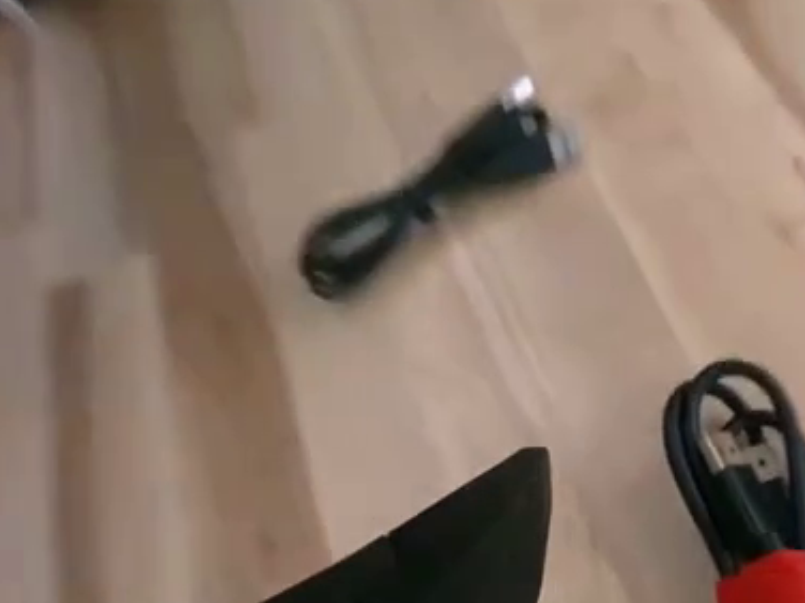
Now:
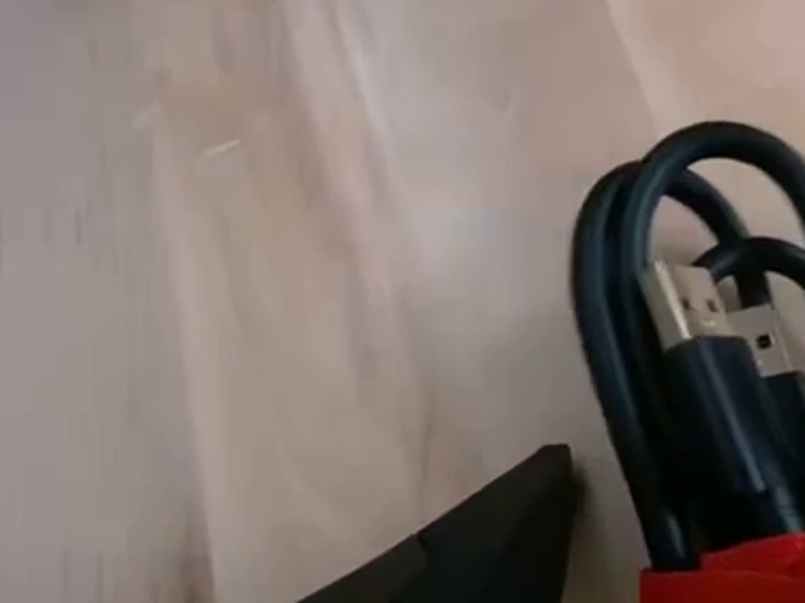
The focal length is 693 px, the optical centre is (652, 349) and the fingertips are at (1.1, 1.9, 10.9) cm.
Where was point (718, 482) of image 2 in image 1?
[743, 531]
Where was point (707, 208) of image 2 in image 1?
[721, 402]
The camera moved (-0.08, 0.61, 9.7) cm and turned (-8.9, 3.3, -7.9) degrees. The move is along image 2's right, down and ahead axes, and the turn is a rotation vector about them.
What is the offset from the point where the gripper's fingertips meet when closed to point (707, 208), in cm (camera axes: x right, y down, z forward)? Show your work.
In image 1: (721, 402)
Lens distortion: small
Without the rotation = (721, 402) rotated by (8.9, -3.3, 7.9) degrees = (680, 301)
Disparity in y = 301 - 208 = 93 px
Pixels from centre = 301 - 349 = -48 px
Depth = (focal length * move down - pixels from centre * move ahead) / disparity = (693 * 0.61 - (-48) * 9.7) / 93 = (422.73 - (-465.6)) / 93 = 888.33 / 93 = 9.6 cm
Right of the camera = (x - centre x) * depth / focal length = (707 - 652) * 9.6 / 693 = 0.8 cm
Down from the camera = (y - centre y) * depth / focal length = (208 - 349) * 9.6 / 693 = -2.0 cm
From the fingertips = (right, down, depth) - fingertips = (0.8, -2.0, 9.6) - (1.1, 1.9, 10.9) = (-0.3, -3.9, -1.3) cm
Between the fingers? no
